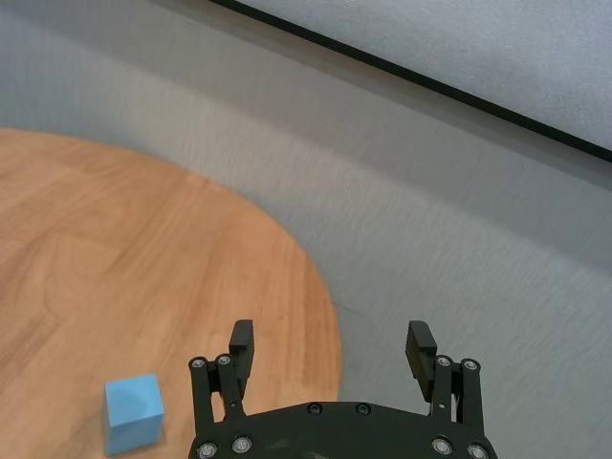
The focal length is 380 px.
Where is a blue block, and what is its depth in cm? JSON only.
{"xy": [133, 411], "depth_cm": 22.1}
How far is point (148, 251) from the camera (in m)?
0.40
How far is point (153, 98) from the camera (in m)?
0.57
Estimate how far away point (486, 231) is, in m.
0.52
